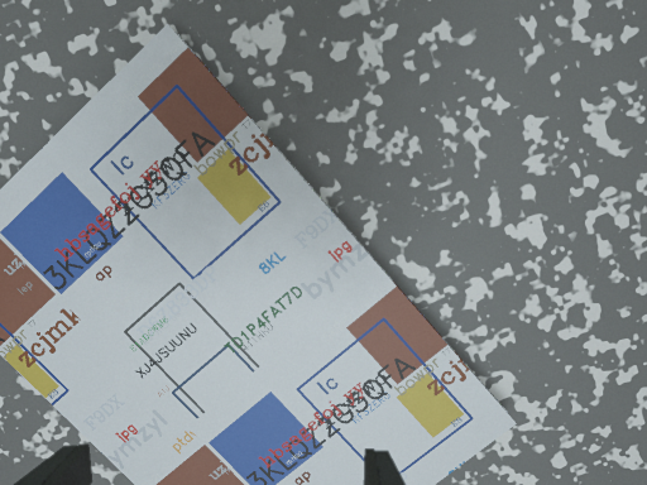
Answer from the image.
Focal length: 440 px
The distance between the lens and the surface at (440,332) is 19.1 cm.
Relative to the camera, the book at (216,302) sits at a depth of 18.0 cm.
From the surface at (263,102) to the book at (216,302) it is 8.3 cm.
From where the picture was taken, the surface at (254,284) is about 17.9 cm away.
